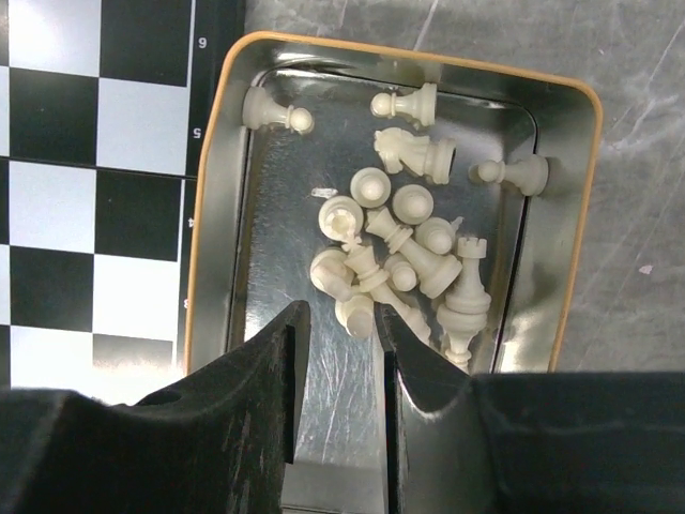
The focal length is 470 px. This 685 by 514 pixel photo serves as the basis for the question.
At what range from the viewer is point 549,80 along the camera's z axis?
0.447 feet

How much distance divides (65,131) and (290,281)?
100 mm

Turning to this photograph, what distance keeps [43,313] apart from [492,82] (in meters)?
0.19

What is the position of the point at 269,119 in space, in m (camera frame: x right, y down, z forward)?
(-0.027, -0.051, 0.174)

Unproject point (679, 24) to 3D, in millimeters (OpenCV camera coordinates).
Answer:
(135, -94, 180)

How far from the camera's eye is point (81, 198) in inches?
6.94

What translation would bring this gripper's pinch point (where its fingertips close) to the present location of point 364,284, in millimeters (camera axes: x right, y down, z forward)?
(9, -7, 30)

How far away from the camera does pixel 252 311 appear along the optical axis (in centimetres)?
19.8

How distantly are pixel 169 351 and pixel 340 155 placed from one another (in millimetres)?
103

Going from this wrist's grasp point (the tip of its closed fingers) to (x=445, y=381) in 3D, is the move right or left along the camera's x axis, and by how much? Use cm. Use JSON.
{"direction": "right", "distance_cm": 1.9}

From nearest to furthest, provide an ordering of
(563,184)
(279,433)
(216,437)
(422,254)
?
(216,437), (279,433), (563,184), (422,254)

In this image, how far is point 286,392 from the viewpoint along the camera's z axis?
11.2cm

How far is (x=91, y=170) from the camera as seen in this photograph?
17.5 centimetres

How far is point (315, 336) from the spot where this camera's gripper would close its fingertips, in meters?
0.05

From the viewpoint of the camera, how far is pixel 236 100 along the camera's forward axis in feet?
0.52

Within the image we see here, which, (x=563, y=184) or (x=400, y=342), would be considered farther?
(x=563, y=184)

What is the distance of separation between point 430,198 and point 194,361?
108 millimetres

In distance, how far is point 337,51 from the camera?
0.14 m

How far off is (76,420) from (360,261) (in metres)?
0.14

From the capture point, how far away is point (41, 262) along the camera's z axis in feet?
0.59

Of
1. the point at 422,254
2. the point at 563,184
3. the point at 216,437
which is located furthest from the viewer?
the point at 422,254

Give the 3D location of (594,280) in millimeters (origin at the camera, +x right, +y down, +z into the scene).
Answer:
(109, 10, 197)

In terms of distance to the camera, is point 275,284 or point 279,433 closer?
point 279,433

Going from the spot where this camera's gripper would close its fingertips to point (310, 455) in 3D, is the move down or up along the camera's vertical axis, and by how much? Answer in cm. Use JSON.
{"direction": "down", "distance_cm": 7.1}

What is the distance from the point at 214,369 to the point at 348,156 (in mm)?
114

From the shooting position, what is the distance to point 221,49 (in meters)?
0.17

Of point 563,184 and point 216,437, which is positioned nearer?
point 216,437
